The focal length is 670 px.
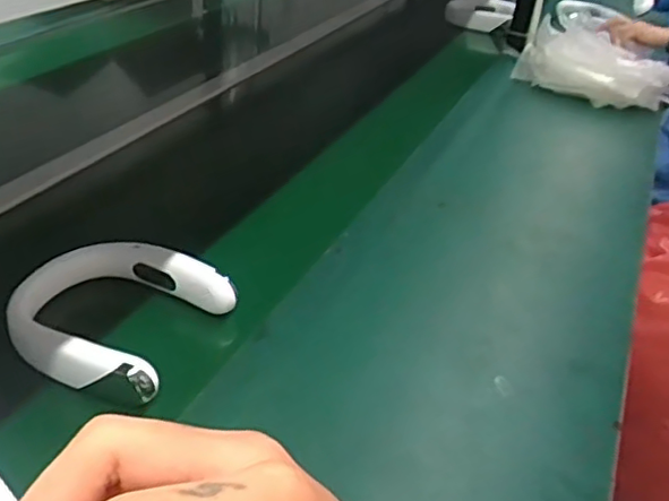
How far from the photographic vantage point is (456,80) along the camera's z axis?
5.085 feet

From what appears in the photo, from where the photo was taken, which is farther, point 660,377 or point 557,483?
point 660,377

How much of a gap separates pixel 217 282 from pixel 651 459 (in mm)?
907

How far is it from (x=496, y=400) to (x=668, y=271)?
57.1 centimetres

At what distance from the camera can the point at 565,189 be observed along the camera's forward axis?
104.3 cm

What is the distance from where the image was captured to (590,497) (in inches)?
23.97

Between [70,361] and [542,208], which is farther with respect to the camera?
[542,208]

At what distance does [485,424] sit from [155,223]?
106.3cm

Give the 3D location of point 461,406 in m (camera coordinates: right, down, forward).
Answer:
(0.129, 0.159, 0.682)

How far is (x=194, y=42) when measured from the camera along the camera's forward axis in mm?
2001

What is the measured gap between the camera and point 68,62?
154.9 cm

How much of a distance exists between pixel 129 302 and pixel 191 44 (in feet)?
4.601

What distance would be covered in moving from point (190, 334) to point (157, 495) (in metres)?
0.636

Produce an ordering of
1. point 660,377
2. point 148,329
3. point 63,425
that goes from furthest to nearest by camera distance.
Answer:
point 660,377, point 148,329, point 63,425

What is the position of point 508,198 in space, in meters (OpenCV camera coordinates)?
(0.287, -0.086, 1.103)

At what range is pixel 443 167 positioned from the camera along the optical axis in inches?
47.65

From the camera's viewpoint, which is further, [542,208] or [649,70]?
[649,70]

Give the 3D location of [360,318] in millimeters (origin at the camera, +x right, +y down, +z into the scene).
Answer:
(29, 77, 756)

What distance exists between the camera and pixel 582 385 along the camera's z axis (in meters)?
0.721

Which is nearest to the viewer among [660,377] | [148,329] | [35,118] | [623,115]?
[148,329]

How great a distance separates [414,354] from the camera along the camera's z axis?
0.723 metres

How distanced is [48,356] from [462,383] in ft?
1.376

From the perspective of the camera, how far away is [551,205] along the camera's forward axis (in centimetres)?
104.0
